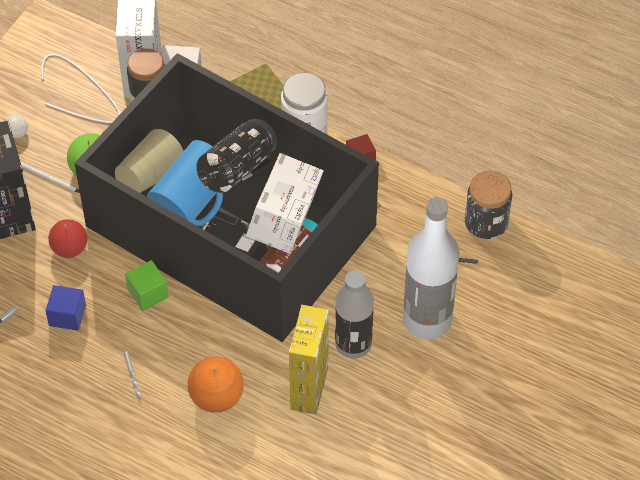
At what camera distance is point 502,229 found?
3008 millimetres

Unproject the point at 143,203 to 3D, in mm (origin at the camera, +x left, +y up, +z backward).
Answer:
(263, 54, -2852)

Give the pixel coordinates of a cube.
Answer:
(146, 285)

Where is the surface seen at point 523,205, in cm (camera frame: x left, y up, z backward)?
(-41.1, 7.0, -386.8)

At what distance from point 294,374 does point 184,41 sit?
59.34 inches

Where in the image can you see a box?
(284, 203)

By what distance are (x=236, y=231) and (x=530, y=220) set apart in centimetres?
46.8

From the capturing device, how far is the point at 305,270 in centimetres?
284.3

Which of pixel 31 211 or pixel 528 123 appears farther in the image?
pixel 528 123

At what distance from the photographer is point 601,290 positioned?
2.97 metres

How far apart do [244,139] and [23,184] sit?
347 mm

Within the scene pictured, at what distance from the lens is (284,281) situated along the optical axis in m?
2.79

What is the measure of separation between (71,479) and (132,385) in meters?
0.18

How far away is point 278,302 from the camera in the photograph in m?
2.82

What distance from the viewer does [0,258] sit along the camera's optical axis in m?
3.00

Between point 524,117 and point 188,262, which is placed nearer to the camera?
point 188,262

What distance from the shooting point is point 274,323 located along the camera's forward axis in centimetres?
288.2

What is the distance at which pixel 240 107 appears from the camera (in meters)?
2.99

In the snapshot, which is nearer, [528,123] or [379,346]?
[379,346]
